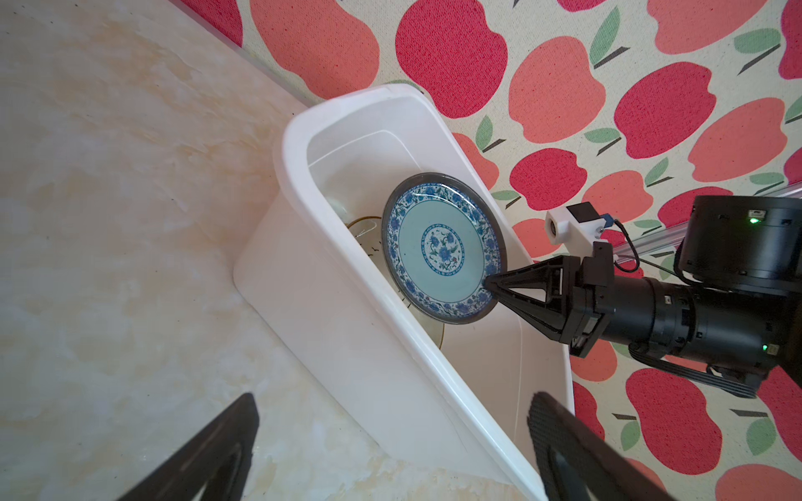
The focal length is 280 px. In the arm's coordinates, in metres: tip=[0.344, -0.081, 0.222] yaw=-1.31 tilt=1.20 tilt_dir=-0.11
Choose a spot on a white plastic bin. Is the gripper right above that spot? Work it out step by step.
White plastic bin: pixel (293, 272)
Where the gripper would land: (215, 426)
Error right in the picture: about -0.004 m
Error up in the picture: about 0.087 m
Picture right, in the arm's axes = (cos(yaw), sin(yaw)) = (cos(-1.31), sin(-1.31)) = (0.258, -0.966)
Picture up, in the arm's axes = (-sin(yaw), cos(yaw)) = (0.966, 0.258)
Move = error right * picture right + error up * picture up = -0.004 * (0.258, -0.966) + 0.087 * (0.966, 0.258) = (0.083, 0.026) m
Target = tip + move = (0.344, -0.081) + (0.083, 0.026) = (0.427, -0.055) m
Length of the move = sqrt(0.083^2 + 0.026^2) = 0.087 m
Lined up (within 0.02 m)? 0.087 >= 0.02, so no
